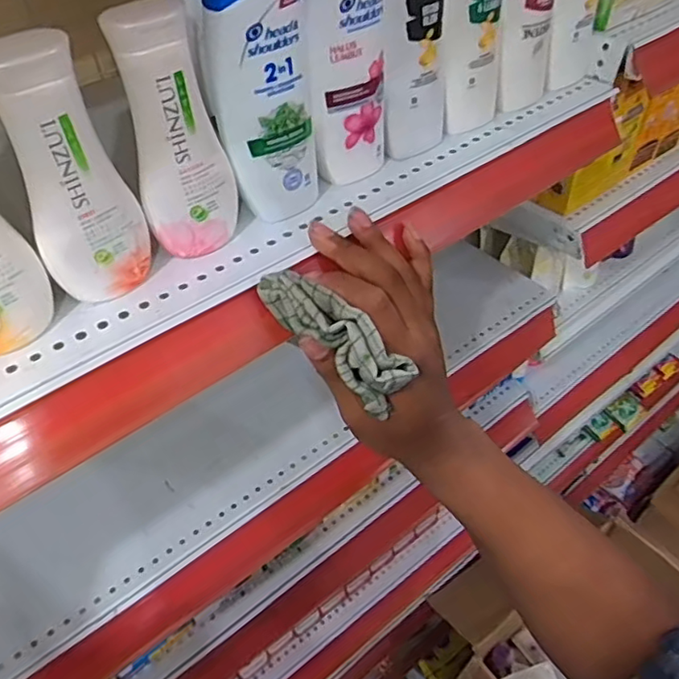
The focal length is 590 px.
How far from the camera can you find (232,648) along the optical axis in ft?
2.458

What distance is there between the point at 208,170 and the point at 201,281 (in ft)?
0.210

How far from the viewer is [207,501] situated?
51.4cm

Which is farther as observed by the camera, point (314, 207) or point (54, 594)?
point (54, 594)

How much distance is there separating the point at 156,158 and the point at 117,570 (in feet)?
1.098

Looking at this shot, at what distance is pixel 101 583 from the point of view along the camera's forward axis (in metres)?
0.467

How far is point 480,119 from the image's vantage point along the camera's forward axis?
459 mm

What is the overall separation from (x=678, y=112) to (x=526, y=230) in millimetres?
212

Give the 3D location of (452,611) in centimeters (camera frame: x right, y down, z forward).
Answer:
(18.4, 44.4, 95.9)

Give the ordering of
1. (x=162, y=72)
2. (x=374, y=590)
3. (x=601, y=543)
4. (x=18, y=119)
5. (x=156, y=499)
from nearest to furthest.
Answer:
1. (x=18, y=119)
2. (x=162, y=72)
3. (x=601, y=543)
4. (x=156, y=499)
5. (x=374, y=590)

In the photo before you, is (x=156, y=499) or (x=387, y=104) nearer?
(x=387, y=104)

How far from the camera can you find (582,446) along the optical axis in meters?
1.177

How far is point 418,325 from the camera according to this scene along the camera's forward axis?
1.220 feet

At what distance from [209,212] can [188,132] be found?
51mm

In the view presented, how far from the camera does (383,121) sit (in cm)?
40.6

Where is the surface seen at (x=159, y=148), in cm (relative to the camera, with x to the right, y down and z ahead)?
(-9.6, -10.2, 31.3)

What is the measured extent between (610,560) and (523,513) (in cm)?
8.7

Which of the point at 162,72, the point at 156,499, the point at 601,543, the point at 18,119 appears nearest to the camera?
the point at 18,119

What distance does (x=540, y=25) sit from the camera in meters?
0.434

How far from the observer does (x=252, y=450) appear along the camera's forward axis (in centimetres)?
54.5

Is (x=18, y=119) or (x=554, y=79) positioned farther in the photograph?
(x=554, y=79)

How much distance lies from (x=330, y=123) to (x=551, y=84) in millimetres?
225

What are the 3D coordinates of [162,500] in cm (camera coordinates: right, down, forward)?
(-15.5, 14.1, 51.4)
